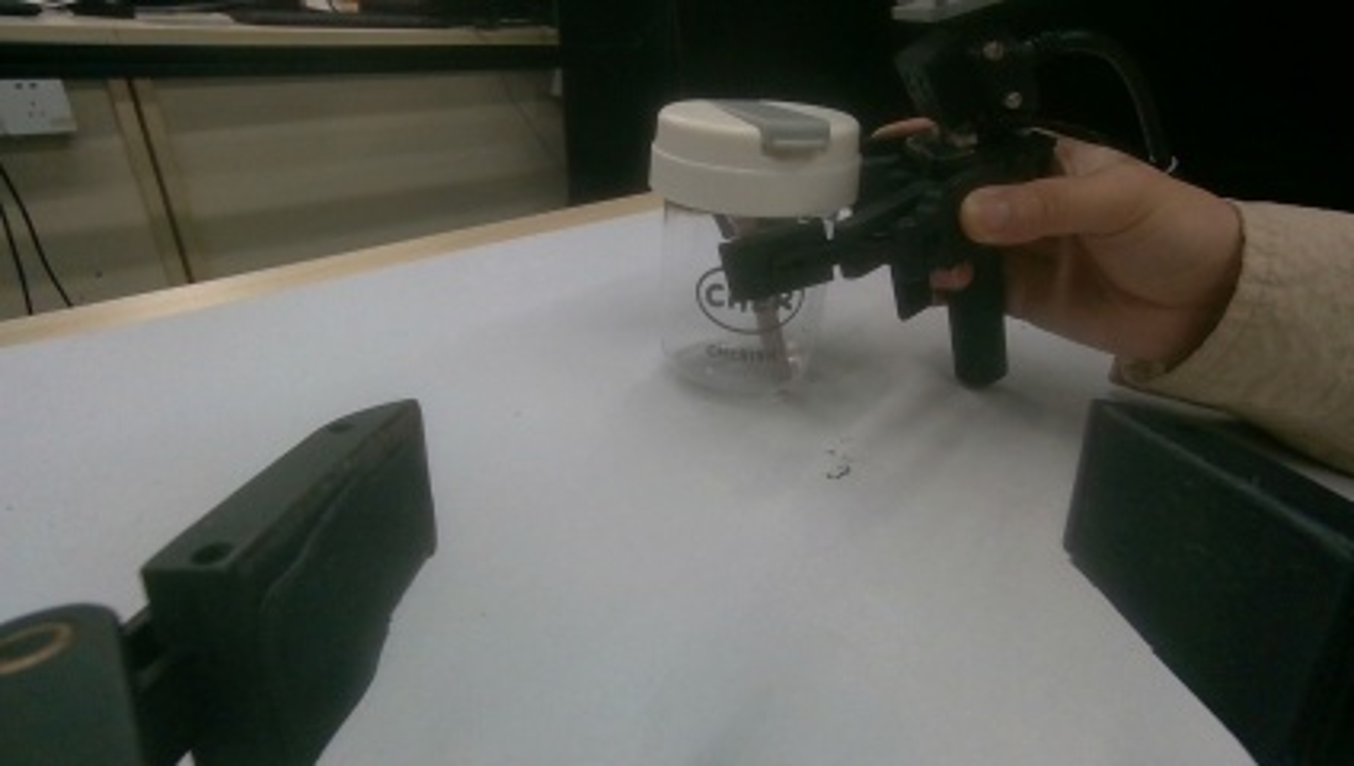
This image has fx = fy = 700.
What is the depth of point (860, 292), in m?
0.431
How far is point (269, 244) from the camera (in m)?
1.421
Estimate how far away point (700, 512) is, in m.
0.239
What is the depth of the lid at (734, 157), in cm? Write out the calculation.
Physical size ≈ 7.6 cm
Endpoints: (654, 154), (858, 163)
Size in pixels = √((858 − 654)² + (163 − 154)²) = 204 px
Depth = focal length × physical size / size in pixels = 700 × 7.6 / 204 = 26.1 cm
